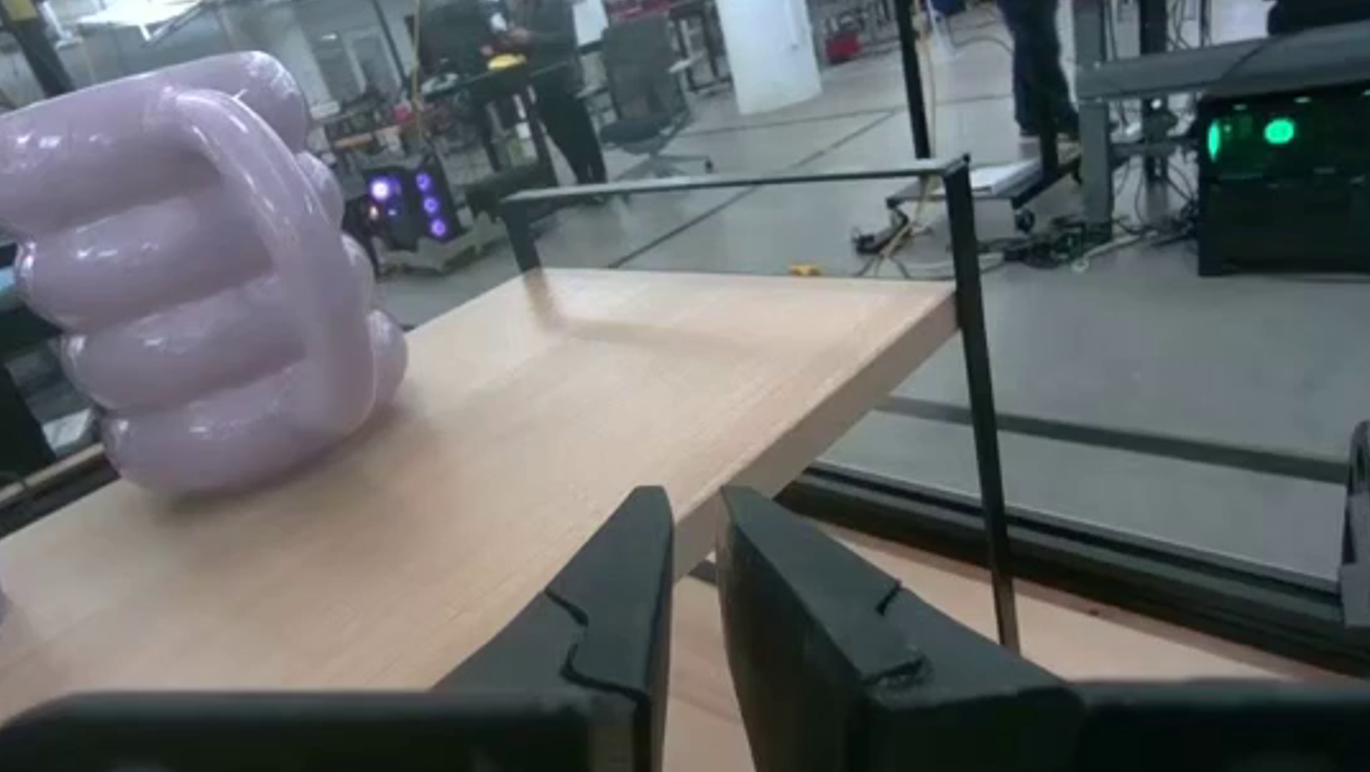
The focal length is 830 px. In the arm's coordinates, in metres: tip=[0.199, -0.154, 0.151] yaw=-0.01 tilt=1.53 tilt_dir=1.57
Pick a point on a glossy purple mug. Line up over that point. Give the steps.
Glossy purple mug: at (162, 193)
Spot straight below the gripper: (731, 689)
Gap right in the image ≈ -0.110 m
Gap up in the image ≈ 0.104 m
Image right, in the arm's axes = (cos(yaw), sin(yaw)) = (cos(-0.01), sin(-0.01)) = (1.000, -0.010)
Image up, in the arm's axes = (-sin(yaw), cos(yaw)) = (0.010, 1.000)
Move = gap right × image right + gap up × image up = -0.110 × (1.000, -0.010) + 0.104 × (0.010, 1.000) = (-0.109, 0.105) m
Goal = tip + move = (0.199, -0.154) + (-0.109, 0.105) = (0.090, -0.049) m
Length of the move = √((-0.109)² + 0.105²) = 0.151 m
Lined up already (within 0.02 m)? 0.151 ≥ 0.02, so no
